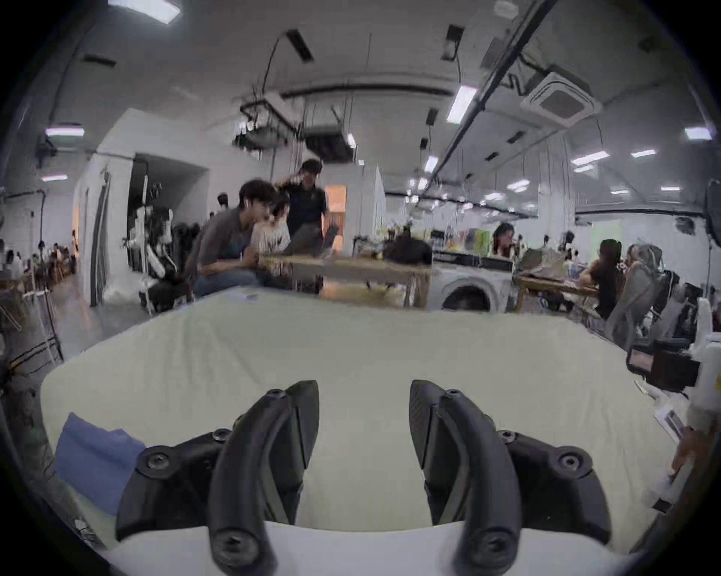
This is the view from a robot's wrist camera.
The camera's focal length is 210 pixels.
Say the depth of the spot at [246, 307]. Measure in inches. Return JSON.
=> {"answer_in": 29.0}
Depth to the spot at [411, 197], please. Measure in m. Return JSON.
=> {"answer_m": 7.148}
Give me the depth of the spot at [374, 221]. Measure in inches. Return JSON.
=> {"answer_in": 243.5}
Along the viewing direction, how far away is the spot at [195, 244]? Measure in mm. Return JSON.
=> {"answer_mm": 1036}
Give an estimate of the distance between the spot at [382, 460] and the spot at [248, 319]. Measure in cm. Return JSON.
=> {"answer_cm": 58.0}
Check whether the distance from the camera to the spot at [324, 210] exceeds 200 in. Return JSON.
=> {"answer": false}
